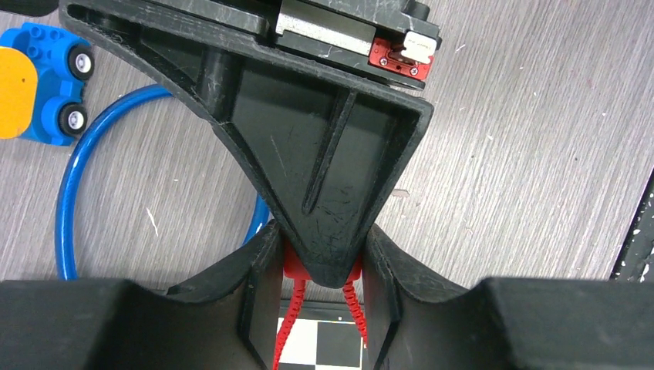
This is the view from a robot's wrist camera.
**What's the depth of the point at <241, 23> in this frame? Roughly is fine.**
Approx. 8 cm

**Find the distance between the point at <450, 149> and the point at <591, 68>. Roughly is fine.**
Approx. 13 cm

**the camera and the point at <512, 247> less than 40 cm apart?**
Yep

